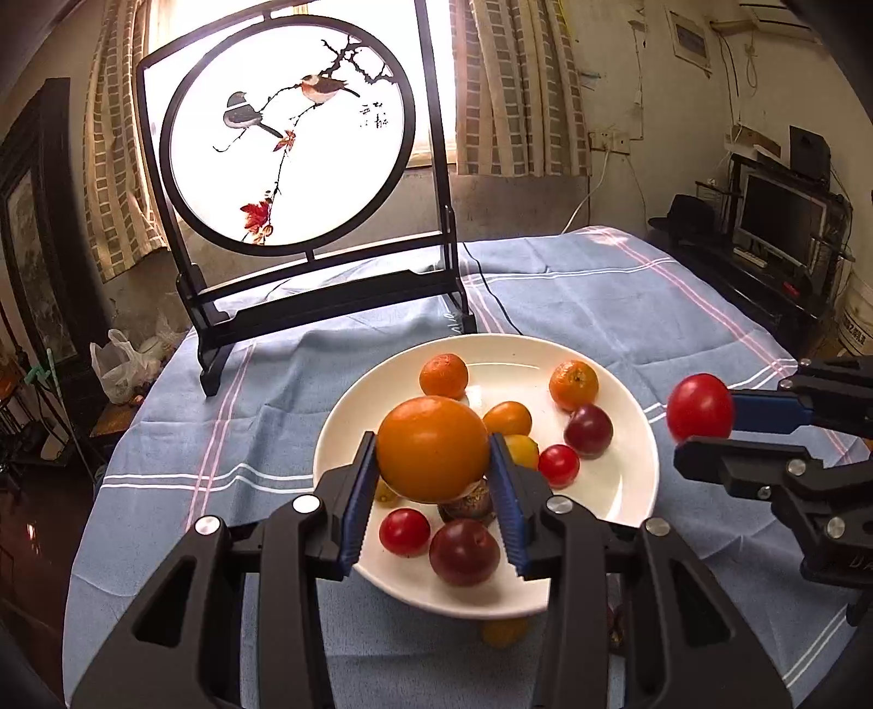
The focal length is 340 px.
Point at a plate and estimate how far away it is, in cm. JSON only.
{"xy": [510, 367], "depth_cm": 31.7}
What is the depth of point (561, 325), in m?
0.391
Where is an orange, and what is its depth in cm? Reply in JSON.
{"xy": [431, 442], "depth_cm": 9.8}
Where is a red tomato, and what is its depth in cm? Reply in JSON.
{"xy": [404, 533], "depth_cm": 18.0}
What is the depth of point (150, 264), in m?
0.879
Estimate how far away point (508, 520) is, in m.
0.081
